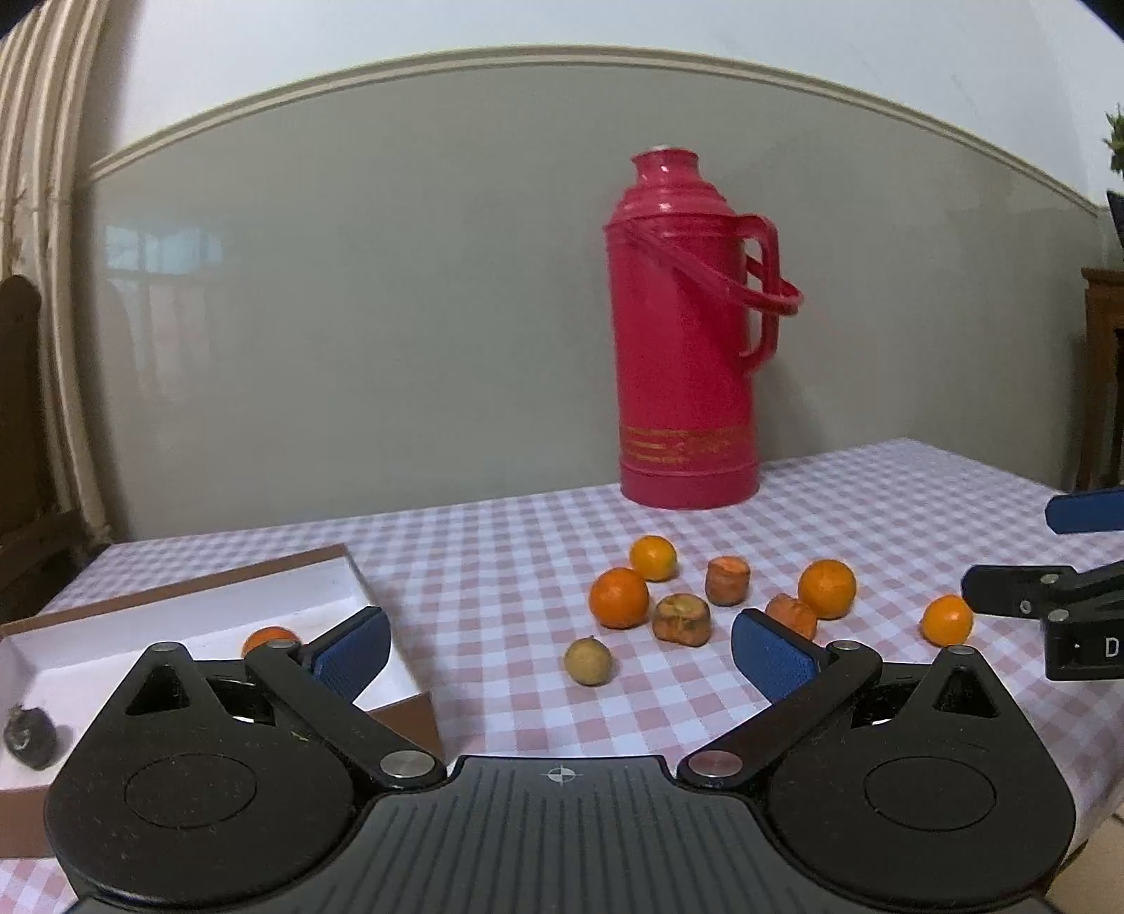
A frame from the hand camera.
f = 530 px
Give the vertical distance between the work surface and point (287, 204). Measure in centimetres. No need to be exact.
Its height is 39 cm.
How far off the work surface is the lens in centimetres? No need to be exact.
It's 19 cm up.
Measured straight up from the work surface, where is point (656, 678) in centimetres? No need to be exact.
Its height is 0 cm.
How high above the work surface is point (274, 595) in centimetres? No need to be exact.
Its height is 2 cm.
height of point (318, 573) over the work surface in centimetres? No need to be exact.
It's 3 cm up.
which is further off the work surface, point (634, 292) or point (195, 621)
Point (634, 292) is higher.
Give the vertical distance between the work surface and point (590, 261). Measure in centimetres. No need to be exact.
It's 26 cm up.
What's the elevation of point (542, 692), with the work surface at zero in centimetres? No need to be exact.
It's 0 cm up.
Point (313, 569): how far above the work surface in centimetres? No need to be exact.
It's 3 cm up.
